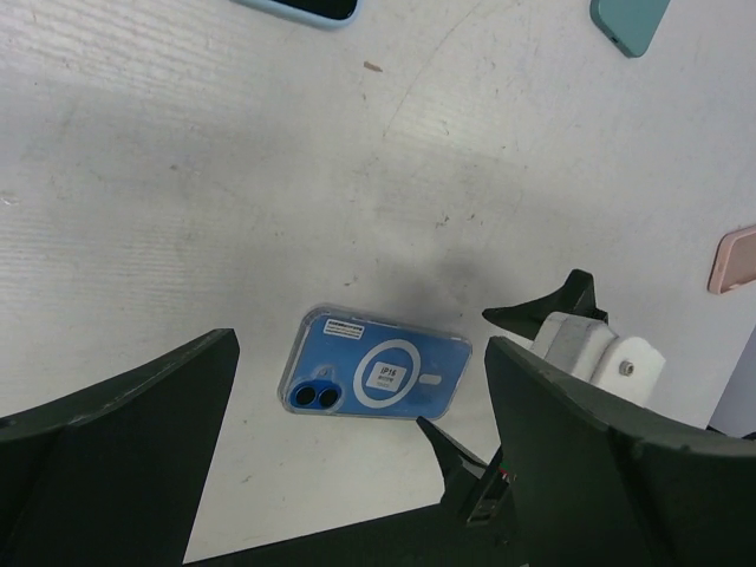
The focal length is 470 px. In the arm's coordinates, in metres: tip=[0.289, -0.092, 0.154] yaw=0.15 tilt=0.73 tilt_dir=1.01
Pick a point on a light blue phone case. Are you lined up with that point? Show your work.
Light blue phone case: at (315, 18)
Spot straight below the gripper: (245, 242)
Error right in the image ≈ 0.043 m
Error up in the image ≈ 0.115 m
Image right, in the arm's axes = (cos(yaw), sin(yaw)) = (cos(0.15), sin(0.15)) = (0.989, 0.149)
Image up, in the arm's axes = (-sin(yaw), cos(yaw)) = (-0.149, 0.989)
Move = error right × image right + error up × image up = 0.043 × (0.989, 0.149) + 0.115 × (-0.149, 0.989) = (0.025, 0.120) m
New position = tip + move = (0.289, -0.092) + (0.025, 0.120) = (0.314, 0.028) m
Length of the move = √(0.025² + 0.120²) = 0.123 m
Lined up (within 0.02 m)? 0.123 ≥ 0.02, so no
